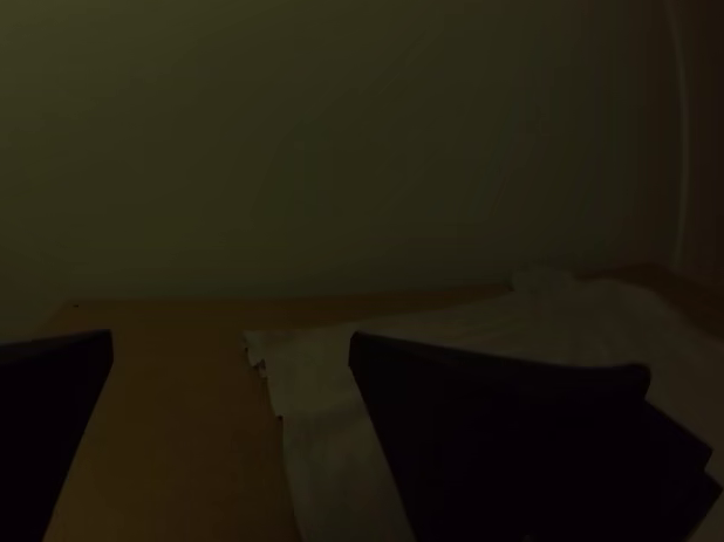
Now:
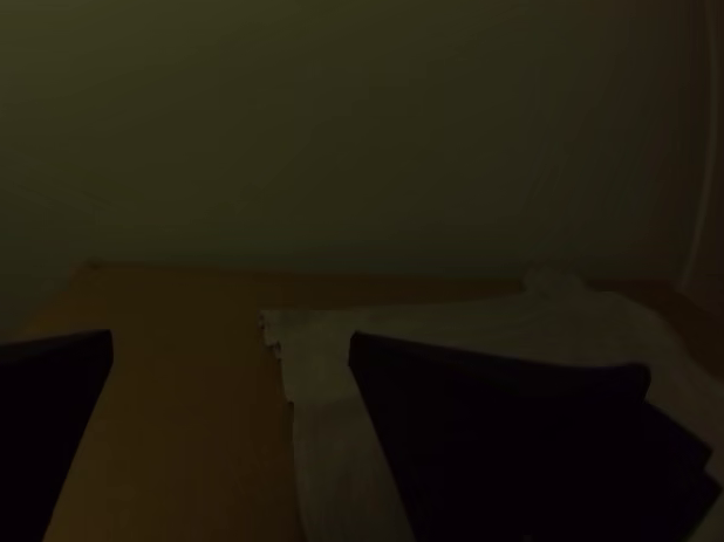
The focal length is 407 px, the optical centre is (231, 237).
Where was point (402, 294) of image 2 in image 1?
[387, 307]
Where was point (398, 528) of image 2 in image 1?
[408, 531]
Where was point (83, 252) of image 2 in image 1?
[64, 292]
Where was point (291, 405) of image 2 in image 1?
[279, 420]
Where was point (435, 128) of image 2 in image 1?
[403, 139]
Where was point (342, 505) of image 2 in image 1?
[343, 513]
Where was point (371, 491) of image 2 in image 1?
[373, 496]
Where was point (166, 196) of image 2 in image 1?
[143, 230]
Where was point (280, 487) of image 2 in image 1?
[274, 500]
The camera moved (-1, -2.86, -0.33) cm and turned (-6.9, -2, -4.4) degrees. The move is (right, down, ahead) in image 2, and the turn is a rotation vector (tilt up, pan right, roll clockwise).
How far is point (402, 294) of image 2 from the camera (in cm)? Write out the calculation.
Same point in image 1: (387, 307)
Lens distortion: too large to triangulate
Estimated depth ≈ 50.8 cm
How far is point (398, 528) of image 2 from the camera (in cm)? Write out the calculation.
Same point in image 1: (408, 531)
Lens distortion: too large to triangulate
Estimated depth ≈ 19.0 cm
